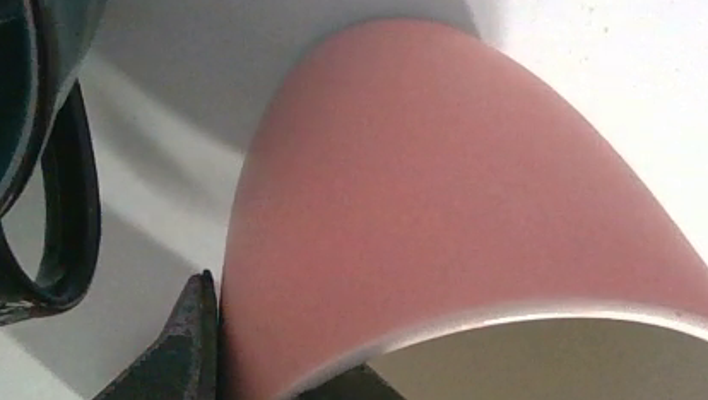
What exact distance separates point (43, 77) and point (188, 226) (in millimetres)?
124

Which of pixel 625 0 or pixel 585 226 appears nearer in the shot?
pixel 585 226

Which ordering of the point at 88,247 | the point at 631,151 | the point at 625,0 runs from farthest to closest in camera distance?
1. the point at 631,151
2. the point at 625,0
3. the point at 88,247

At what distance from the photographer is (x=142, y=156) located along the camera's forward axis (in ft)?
0.64

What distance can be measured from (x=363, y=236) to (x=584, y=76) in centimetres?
10.8

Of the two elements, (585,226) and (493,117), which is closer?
(585,226)

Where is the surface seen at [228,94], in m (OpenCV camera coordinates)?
(-0.032, -0.027, 0.184)

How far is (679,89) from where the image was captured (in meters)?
0.19

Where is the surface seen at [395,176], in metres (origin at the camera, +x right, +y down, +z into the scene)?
(0.006, -0.003, 0.110)

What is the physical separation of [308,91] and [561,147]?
0.05 metres

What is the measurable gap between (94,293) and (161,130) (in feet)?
0.21

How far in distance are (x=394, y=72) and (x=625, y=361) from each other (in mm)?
69

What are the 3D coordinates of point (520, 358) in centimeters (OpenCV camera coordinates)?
(3.4, 3.3, 15.9)

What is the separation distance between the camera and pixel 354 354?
9.0cm

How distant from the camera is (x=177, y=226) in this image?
20.8 cm

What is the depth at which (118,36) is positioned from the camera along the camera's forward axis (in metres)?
0.17

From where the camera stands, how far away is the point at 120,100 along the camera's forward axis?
0.18 m

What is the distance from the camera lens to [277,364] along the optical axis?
0.10 meters

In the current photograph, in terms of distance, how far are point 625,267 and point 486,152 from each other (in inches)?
1.06

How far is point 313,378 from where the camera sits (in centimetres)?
9.0

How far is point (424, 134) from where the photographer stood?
11.8 cm

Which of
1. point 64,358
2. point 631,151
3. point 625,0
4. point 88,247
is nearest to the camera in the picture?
point 88,247

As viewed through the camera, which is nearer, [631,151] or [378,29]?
[378,29]
